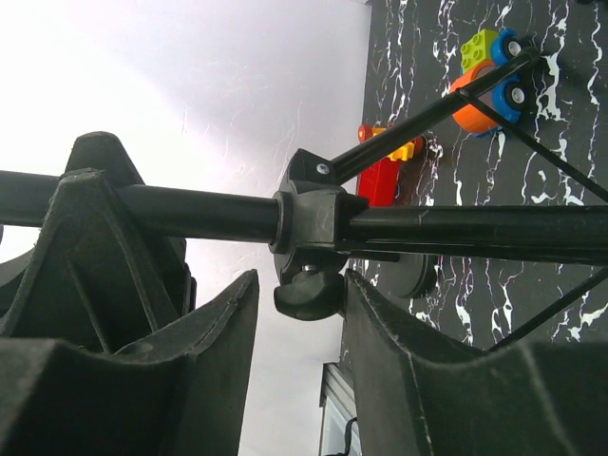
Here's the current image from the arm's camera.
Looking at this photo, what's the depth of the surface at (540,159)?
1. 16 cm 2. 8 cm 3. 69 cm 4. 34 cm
4
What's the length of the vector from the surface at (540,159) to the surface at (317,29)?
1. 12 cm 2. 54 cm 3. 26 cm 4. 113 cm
2
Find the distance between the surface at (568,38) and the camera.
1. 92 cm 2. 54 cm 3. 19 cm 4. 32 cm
4
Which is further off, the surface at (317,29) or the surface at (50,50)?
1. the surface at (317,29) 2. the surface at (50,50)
1
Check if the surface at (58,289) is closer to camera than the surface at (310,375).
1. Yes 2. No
1
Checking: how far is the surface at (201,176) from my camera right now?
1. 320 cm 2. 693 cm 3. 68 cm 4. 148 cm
3
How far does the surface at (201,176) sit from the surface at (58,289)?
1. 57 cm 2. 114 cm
1
